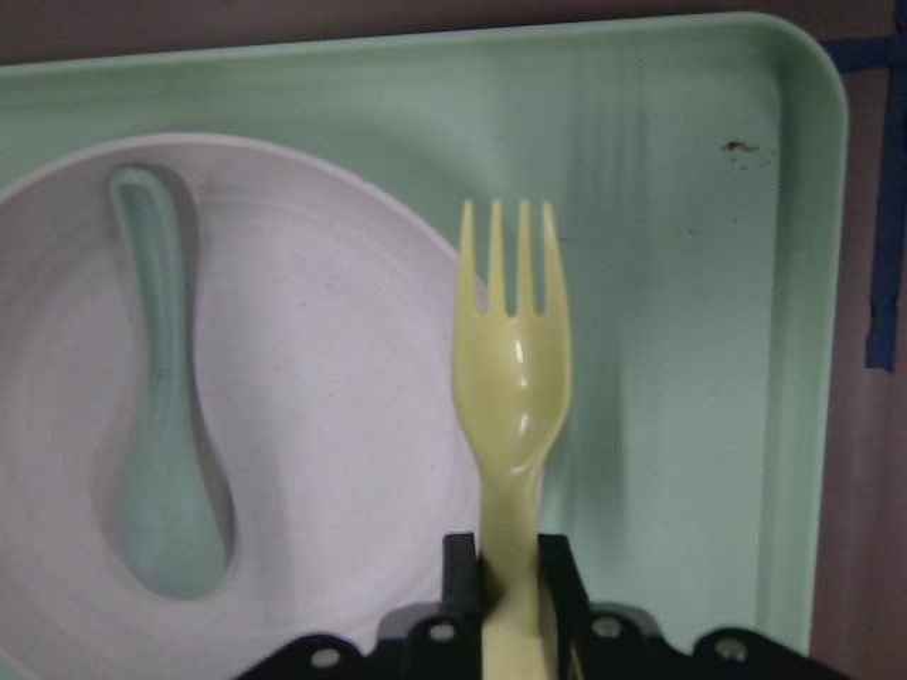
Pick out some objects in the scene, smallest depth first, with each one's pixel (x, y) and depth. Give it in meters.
1. green tray: [690, 167], 0.212 m
2. white plate: [323, 303], 0.216 m
3. green plastic spoon: [172, 540], 0.233 m

